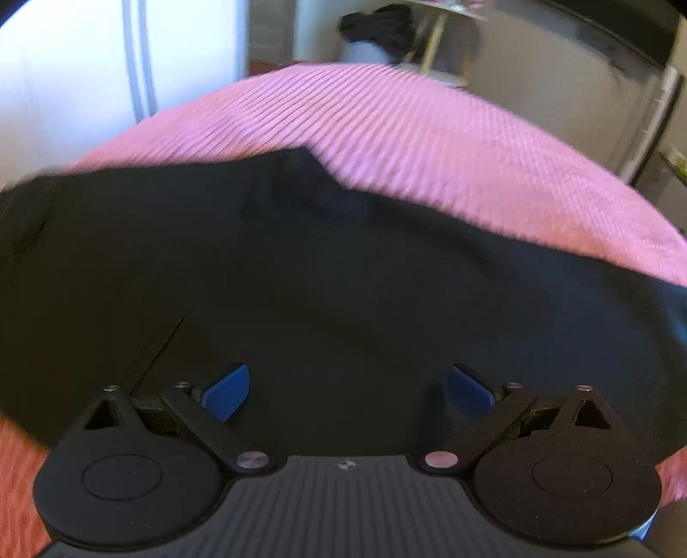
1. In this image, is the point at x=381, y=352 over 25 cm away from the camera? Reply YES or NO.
NO.
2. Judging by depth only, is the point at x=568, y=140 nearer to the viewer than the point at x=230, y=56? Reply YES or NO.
NO.
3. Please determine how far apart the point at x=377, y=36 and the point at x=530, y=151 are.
154.4 cm.
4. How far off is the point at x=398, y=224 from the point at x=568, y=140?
185.1 cm.
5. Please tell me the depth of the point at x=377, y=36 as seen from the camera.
137.1 cm.
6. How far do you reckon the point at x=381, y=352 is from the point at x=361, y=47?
193.5 cm.
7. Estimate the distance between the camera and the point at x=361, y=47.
145.8 cm.
